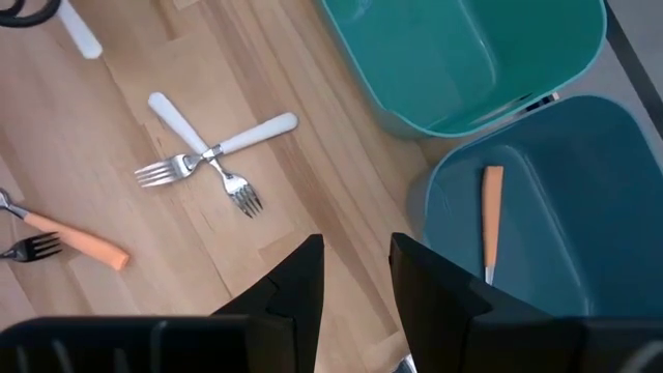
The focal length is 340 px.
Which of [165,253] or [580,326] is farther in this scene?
[165,253]

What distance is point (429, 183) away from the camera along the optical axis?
9.89 inches

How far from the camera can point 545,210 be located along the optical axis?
0.372 m

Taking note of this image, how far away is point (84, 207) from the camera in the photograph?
350 mm

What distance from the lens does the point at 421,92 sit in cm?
37.1

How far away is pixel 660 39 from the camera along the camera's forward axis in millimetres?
1296

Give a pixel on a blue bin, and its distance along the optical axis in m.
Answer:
(580, 197), 0.336 m

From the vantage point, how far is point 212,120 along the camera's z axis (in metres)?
0.360

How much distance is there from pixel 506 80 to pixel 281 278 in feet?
1.215

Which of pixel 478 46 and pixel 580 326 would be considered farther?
pixel 478 46

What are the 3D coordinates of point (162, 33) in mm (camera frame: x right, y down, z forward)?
(-180, -168, 359)

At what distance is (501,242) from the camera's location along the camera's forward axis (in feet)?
1.215

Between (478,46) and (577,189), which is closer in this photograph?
(577,189)

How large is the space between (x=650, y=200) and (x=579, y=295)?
0.147 m

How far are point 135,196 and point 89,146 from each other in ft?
0.234

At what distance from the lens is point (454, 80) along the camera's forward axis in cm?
37.2

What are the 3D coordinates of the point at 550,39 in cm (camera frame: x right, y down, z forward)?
(20.0, -13.5, 30.0)

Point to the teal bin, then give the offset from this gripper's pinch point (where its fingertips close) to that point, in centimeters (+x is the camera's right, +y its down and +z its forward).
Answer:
(456, 52), offset (13.2, -17.1, 26.3)

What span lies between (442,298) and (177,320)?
5.4 centimetres
